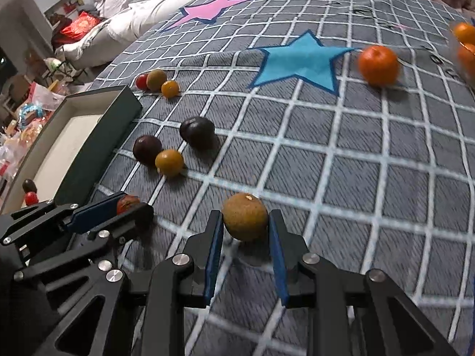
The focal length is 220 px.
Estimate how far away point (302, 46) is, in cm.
22.3
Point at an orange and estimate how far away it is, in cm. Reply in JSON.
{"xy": [379, 65], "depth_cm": 14.7}
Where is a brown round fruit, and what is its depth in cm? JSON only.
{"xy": [244, 212], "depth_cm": 11.2}
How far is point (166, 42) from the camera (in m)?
0.35
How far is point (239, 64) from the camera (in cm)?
22.7
